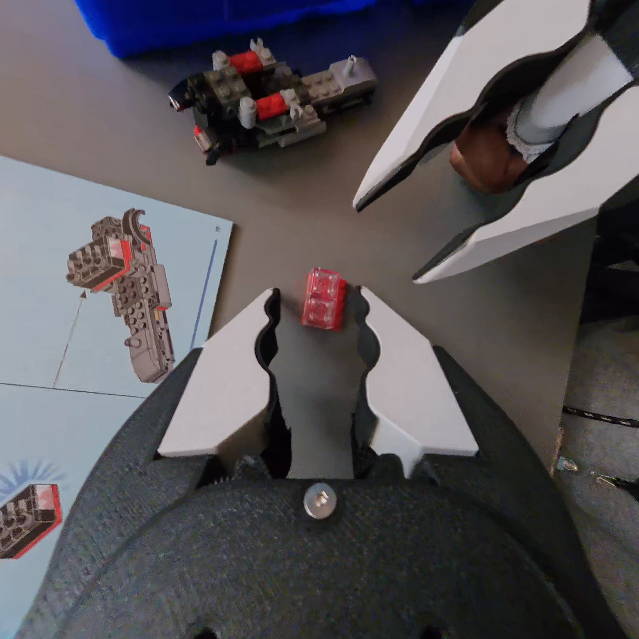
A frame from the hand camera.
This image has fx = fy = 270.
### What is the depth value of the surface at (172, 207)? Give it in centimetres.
14.3 centimetres

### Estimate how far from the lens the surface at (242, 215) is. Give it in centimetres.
15.5 centimetres

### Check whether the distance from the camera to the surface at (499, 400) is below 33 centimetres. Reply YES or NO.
YES

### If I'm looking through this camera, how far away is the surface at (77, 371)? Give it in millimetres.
122 millimetres

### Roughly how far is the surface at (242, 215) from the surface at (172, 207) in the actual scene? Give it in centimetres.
3.6 centimetres

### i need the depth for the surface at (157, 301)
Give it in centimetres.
13.5 centimetres

